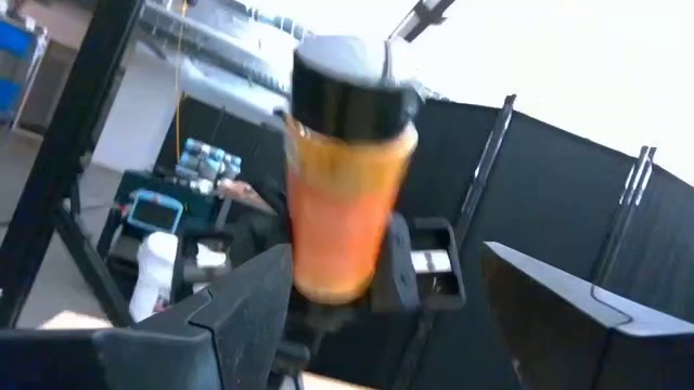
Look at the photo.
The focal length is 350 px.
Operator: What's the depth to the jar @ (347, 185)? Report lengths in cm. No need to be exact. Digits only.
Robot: 14
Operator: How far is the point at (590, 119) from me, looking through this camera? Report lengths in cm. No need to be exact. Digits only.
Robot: 169
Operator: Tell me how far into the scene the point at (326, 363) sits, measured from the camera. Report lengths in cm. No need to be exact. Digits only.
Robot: 137
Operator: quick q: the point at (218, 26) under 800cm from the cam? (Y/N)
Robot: Y
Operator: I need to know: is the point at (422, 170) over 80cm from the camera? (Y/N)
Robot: Y
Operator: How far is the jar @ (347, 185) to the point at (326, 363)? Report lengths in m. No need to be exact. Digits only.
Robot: 1.39
